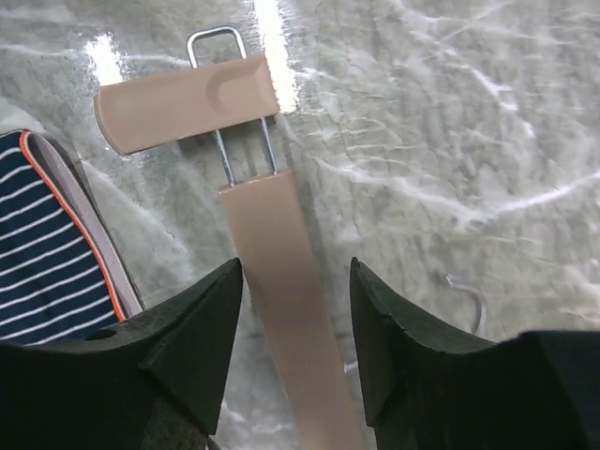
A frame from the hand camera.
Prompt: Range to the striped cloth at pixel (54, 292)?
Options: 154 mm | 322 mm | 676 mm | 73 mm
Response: 154 mm

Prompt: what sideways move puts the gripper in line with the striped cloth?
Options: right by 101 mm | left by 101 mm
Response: left by 101 mm

